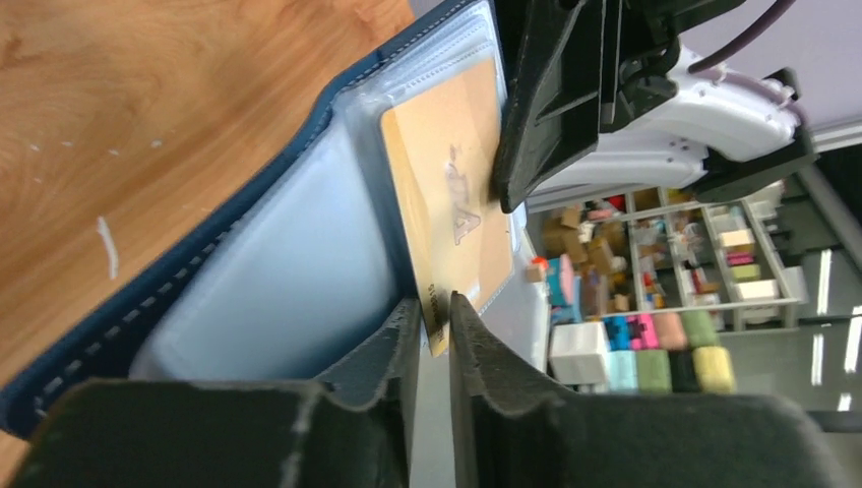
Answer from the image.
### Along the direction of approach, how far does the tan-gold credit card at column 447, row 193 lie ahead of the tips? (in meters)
0.015 m forward.

